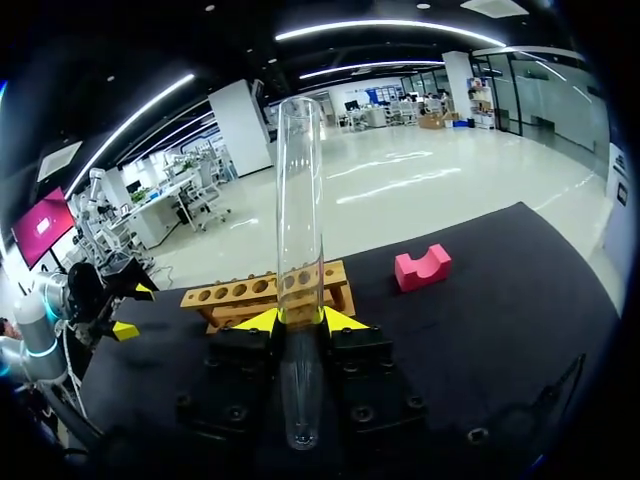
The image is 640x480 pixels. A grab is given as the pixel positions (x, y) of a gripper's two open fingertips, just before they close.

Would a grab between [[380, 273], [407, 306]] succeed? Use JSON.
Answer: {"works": false, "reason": "slips"}

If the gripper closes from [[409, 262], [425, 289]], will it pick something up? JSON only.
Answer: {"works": true}

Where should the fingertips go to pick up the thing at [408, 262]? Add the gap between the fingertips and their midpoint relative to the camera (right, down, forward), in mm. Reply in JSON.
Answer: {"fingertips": [[414, 258], [434, 289]], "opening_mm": 74, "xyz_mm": [178, 61, 282]}

